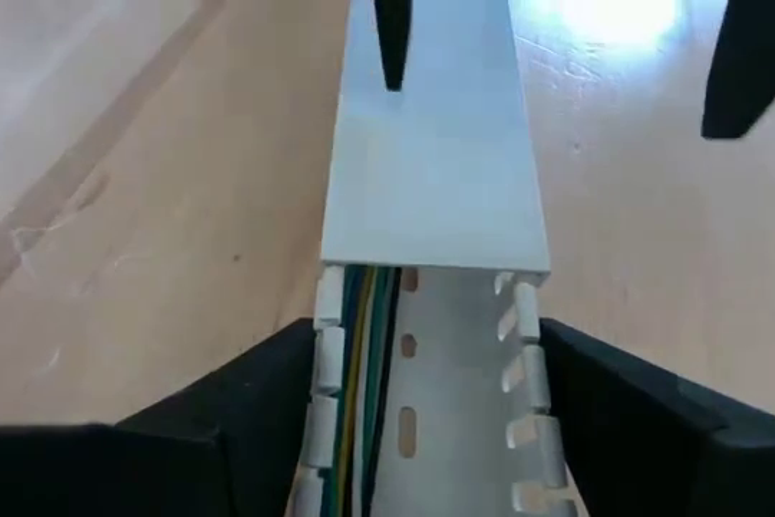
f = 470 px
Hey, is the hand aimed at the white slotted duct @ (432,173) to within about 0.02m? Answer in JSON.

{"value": false}

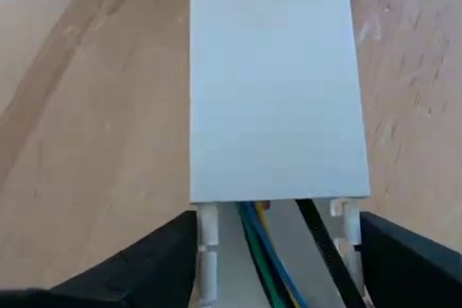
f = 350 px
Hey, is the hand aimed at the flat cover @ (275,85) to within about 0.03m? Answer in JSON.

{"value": false}

